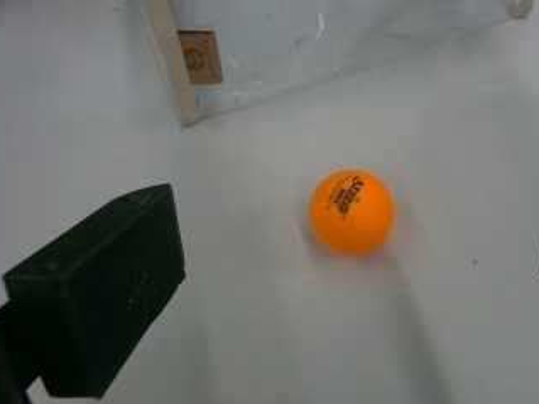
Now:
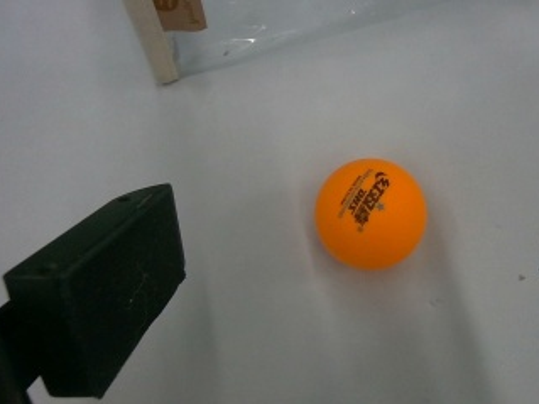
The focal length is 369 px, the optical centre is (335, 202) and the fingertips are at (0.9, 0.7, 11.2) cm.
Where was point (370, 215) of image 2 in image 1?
[350, 206]
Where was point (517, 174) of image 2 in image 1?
[469, 183]
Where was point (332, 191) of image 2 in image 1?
[321, 193]
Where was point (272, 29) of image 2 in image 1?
[273, 82]
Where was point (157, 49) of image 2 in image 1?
[184, 98]
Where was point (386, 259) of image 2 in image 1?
[364, 242]
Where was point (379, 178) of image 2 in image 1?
[355, 180]
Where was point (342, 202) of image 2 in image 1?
[328, 198]
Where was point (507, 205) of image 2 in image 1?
[462, 206]
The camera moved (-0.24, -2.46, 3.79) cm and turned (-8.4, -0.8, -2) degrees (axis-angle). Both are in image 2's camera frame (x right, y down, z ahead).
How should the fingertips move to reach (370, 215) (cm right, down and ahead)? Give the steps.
Same point in image 1: (350, 206)
Lens distortion: small
Without the rotation = (350, 206) rotated by (8.4, 0.8, 2) degrees = (356, 152)
Parallax in y = 152 - 215 = -63 px
Pixels from centre = 152 - 202 = -50 px
Depth = (focal length * move down - pixels from centre * move ahead) / parallax = (369 * (-2.46) - (-50) * 3.79) / (-63) = (-907.74 - (-189.5)) / (-63) = -718.24 / (-63) = 11.4 cm
Right of the camera = (x - centre x) * depth / focal length = (370 - 335) * 11.4 / 369 = 1.1 cm
Down from the camera = (y - centre y) * depth / focal length = (215 - 202) * 11.4 / 369 = 0.4 cm
Offset = (right, down, depth) - fingertips = (1.1, 0.4, 11.4) - (0.9, 0.7, 11.2) = (0.2, -0.3, 0.2) cm
Between the fingers? yes
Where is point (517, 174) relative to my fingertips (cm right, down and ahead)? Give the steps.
Same point in image 1: (469, 183)
Lens distortion: small
Without the rotation = (469, 183) rotated by (8.4, 0.8, 2) degrees = (479, 133)
Parallax in y = 133 - 174 = -41 px
Pixels from centre = 133 - 202 = -69 px
Depth = (focal length * move down - pixels from centre * move ahead) / parallax = (369 * (-2.46) - (-69) * 3.79) / (-41) = (-907.74 - (-261.51)) / (-41) = -646.23 / (-41) = 15.8 cm
Right of the camera = (x - centre x) * depth / focal length = (517 - 335) * 15.8 / 369 = 7.8 cm
Down from the camera = (y - centre y) * depth / focal length = (174 - 202) * 15.8 / 369 = -1.2 cm
Offset = (right, down, depth) - fingertips = (7.8, -1.2, 15.8) - (0.9, 0.7, 11.2) = (6.9, -1.9, 4.6) cm
Between the fingers? no
